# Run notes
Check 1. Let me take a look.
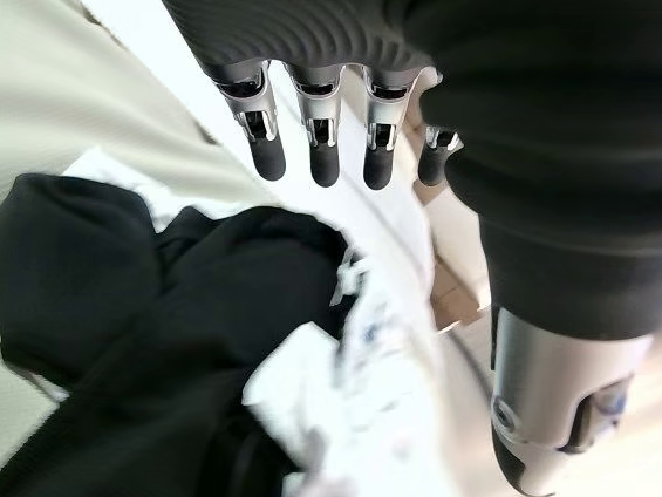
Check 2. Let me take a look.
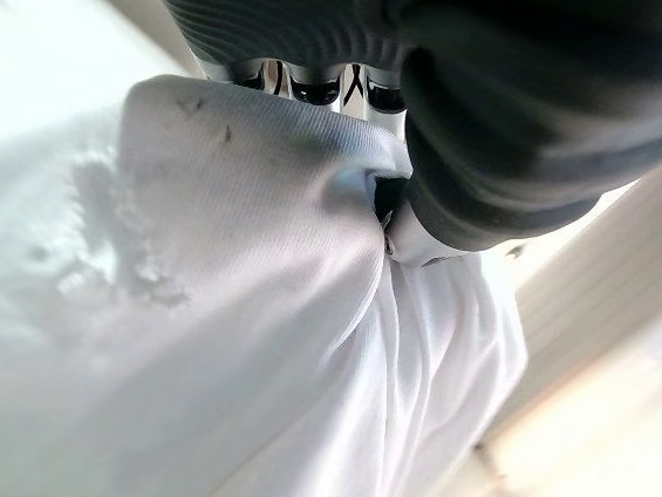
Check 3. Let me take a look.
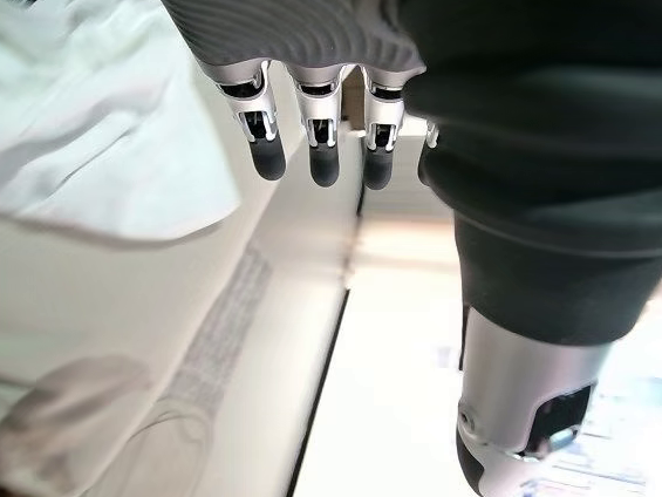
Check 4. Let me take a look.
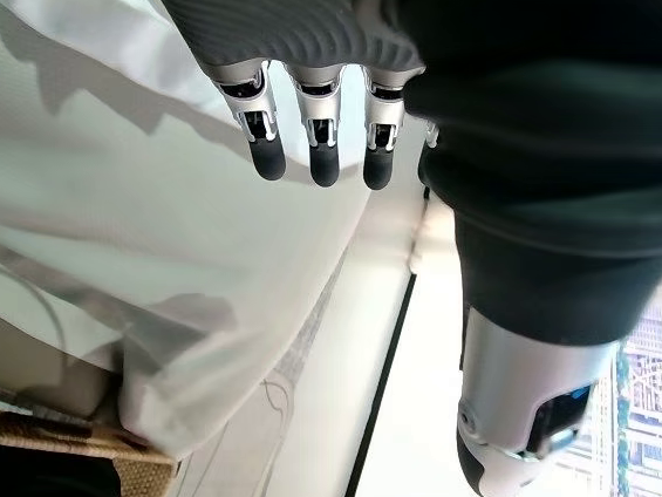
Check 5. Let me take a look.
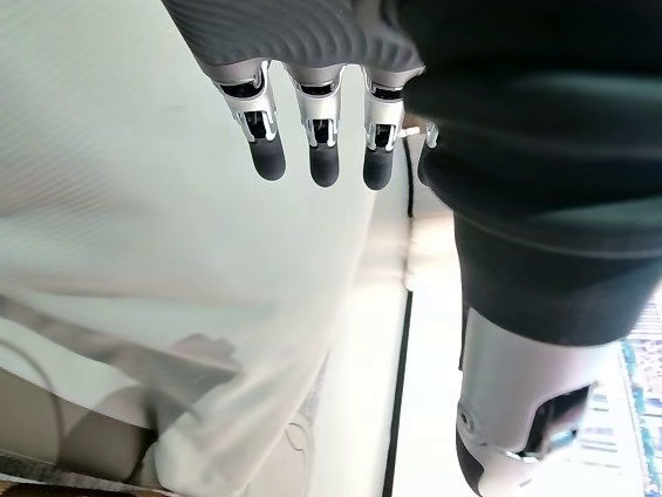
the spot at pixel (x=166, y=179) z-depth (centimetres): 24.5
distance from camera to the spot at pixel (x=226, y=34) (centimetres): 8.1
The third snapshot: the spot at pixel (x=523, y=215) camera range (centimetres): 6.2
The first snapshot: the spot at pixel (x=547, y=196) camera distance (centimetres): 5.9
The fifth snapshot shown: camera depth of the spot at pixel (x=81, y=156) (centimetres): 21.7
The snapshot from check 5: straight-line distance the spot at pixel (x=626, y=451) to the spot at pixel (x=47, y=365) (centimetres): 212.1
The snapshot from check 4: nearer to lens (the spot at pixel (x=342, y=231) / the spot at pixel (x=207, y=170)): spot at pixel (x=207, y=170)
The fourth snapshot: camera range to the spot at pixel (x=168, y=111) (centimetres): 23.6
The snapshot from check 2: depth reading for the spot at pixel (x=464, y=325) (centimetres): 11.3
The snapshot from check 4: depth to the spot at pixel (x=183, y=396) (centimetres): 45.0
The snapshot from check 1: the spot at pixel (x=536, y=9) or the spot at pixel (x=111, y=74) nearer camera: spot at pixel (x=536, y=9)
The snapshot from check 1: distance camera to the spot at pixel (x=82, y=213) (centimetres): 22.5
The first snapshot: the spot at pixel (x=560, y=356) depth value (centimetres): 7.9
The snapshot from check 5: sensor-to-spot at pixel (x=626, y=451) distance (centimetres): 153.9
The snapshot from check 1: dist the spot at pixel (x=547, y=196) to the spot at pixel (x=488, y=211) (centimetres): 1.0
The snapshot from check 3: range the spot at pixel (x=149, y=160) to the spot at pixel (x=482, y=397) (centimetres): 31.9
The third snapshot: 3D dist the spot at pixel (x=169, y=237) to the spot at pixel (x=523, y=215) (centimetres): 39.0
